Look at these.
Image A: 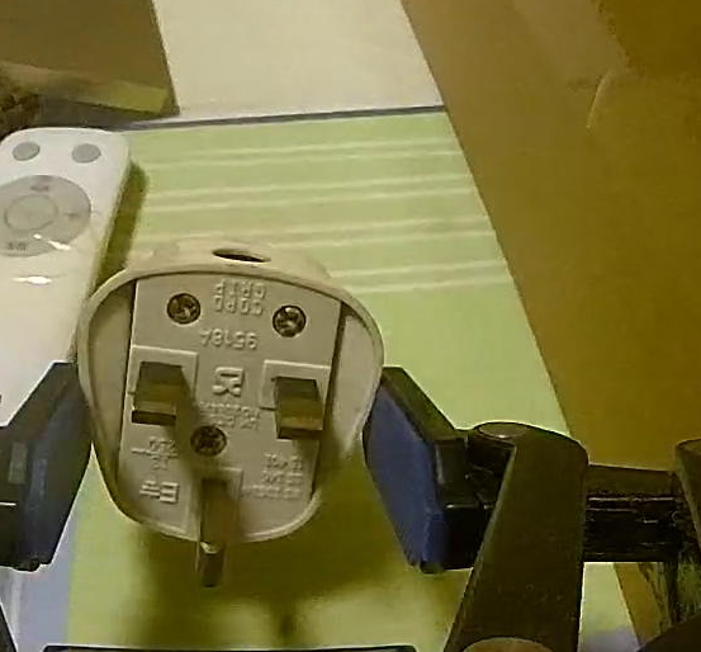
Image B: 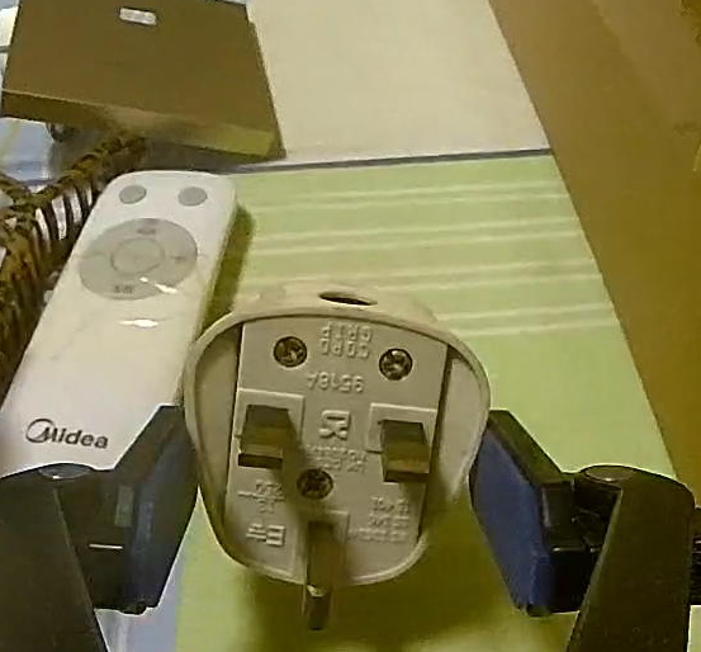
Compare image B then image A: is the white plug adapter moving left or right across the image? left
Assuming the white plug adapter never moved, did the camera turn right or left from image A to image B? left
